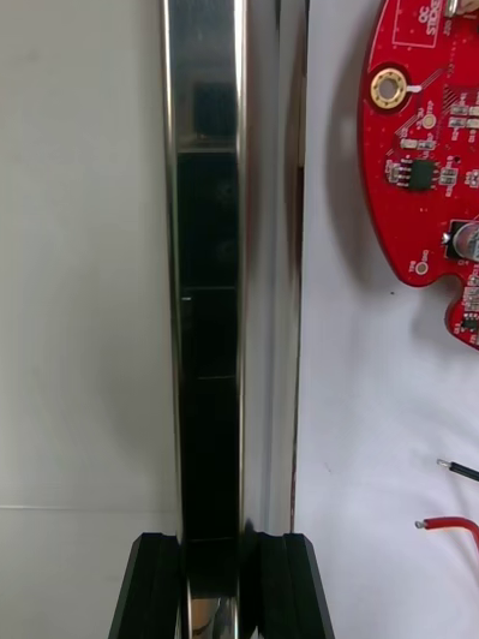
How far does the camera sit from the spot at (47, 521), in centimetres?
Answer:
13 centimetres
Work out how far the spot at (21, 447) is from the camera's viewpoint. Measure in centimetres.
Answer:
12 centimetres
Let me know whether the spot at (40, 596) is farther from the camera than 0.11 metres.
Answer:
yes
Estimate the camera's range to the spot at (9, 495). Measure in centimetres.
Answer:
12 centimetres
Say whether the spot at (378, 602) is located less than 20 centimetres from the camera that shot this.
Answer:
yes
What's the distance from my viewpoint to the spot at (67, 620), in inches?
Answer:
5 inches
